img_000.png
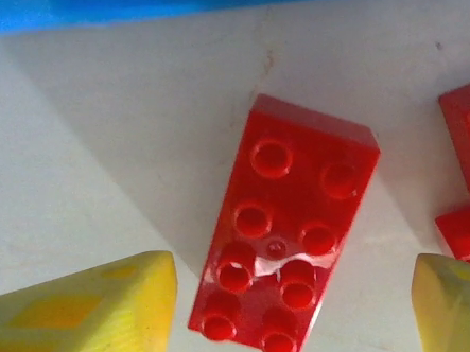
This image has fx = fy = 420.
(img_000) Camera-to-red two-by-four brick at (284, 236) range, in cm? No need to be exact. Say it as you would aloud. ten centimetres
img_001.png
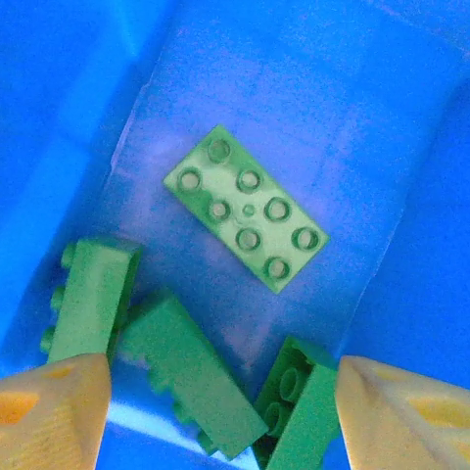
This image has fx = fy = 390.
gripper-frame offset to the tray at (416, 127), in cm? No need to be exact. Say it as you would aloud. right by nine centimetres, up by four centimetres, forward by eleven centimetres
